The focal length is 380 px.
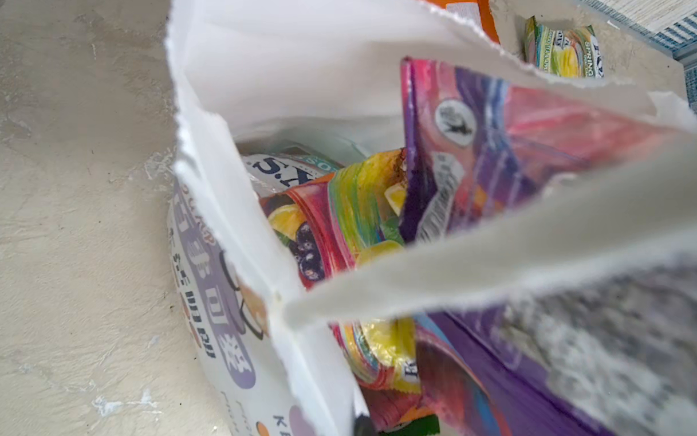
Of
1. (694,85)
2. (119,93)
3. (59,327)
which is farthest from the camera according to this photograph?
(694,85)

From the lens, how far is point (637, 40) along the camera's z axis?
67.7 centimetres

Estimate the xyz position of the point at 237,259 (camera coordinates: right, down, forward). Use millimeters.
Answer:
(-22, 8, 78)

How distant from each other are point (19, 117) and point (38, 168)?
1.44 inches

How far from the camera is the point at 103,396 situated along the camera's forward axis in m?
0.27

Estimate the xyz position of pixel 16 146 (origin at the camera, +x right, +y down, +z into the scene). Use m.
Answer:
(-0.233, -0.046, 0.271)

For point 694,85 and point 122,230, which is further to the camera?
point 694,85

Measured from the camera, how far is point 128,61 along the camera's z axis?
1.018 feet

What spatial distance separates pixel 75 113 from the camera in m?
0.29

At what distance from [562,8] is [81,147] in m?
0.66

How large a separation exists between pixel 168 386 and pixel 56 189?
156mm

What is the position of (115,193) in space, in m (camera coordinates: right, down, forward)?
(-0.177, -0.017, 0.292)

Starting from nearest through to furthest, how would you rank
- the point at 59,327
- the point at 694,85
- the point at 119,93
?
the point at 59,327 → the point at 119,93 → the point at 694,85

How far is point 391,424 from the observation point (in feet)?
0.58

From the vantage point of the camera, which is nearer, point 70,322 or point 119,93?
point 70,322

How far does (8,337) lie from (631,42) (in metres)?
0.89

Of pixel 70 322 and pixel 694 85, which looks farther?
pixel 694 85

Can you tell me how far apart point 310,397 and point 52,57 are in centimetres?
33.6

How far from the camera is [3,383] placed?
24.8 centimetres

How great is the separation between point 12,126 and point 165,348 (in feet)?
0.60

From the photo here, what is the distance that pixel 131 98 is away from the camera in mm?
307

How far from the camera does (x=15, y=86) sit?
0.28 metres

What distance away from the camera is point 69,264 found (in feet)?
0.90
